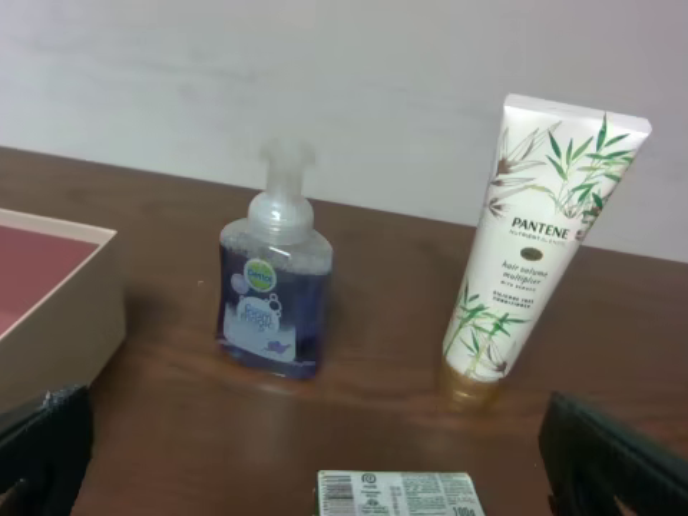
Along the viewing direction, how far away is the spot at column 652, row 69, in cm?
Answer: Its depth is about 51.6 cm.
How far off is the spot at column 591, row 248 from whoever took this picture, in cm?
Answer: Looks like 62.2 cm.
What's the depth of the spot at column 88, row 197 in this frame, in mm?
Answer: It's 518 mm away.
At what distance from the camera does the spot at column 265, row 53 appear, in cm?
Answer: Looks like 53.1 cm.
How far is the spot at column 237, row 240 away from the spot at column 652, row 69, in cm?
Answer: Just about 49.3 cm.
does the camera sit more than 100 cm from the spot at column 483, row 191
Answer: no
